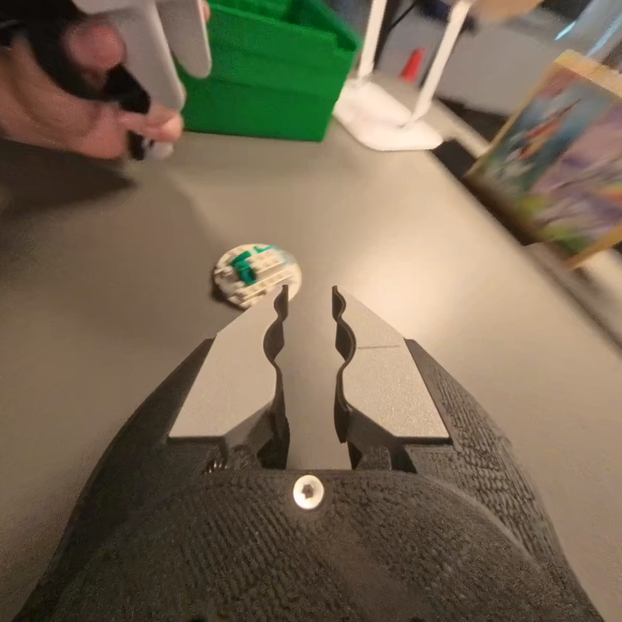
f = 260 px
Tell me the distance between the grey table seen at 336,208 and the small round white Lego assembly seen at 256,274. Report lengths in centimetres. Format: JSON
Answer:
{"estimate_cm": 13.8}
The spot at 348,86 to the spot at 356,90, how far? Report lengths in centimetres. Format: JSON
Answer:
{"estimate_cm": 1.8}
What depth does the camera see the small round white Lego assembly seen at 256,274 at? Report lengths in centimetres. Format: JSON
Answer:
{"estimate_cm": 19.0}
